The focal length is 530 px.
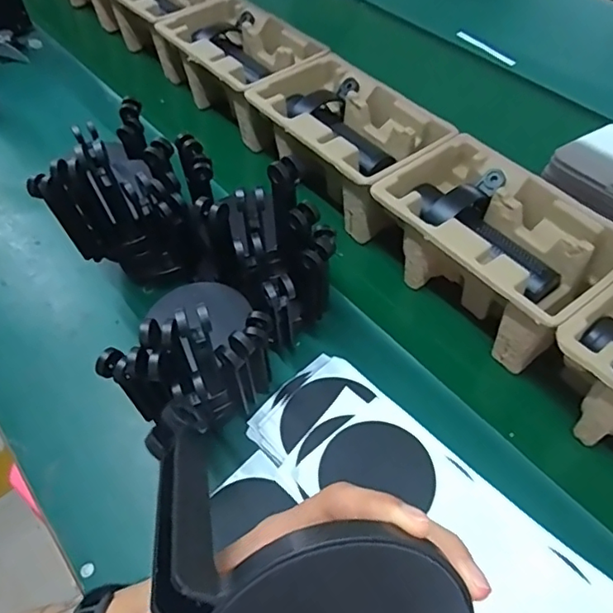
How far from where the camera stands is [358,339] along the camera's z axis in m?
0.550

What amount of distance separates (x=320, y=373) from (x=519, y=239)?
0.243 m

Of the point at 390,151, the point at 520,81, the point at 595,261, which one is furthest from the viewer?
the point at 520,81

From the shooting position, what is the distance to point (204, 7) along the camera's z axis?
799 mm

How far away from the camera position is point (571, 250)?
49.4cm

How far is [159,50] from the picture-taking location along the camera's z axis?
825 millimetres

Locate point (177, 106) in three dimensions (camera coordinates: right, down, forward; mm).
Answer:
(-203, -314, 839)

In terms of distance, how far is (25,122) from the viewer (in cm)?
76.5

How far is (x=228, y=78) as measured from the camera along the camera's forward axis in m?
0.677

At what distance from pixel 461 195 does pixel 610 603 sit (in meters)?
0.363

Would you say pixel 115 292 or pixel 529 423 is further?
pixel 115 292

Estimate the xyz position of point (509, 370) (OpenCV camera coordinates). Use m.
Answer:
(0.201, 0.063, 0.528)

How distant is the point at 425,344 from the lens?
1.963 feet

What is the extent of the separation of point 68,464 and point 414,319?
1.251 feet

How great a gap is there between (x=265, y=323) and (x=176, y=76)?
0.584m

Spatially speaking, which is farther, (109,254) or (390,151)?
(390,151)

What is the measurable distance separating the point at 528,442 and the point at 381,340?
0.174 meters

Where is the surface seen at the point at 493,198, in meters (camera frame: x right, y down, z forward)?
(0.192, -0.111, 0.545)

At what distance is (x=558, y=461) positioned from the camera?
0.511 meters

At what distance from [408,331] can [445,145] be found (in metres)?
0.209

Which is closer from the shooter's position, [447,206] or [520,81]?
[447,206]

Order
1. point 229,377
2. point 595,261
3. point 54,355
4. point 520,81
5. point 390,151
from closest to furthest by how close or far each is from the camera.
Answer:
point 229,377 → point 595,261 → point 54,355 → point 390,151 → point 520,81

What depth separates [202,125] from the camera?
0.829m
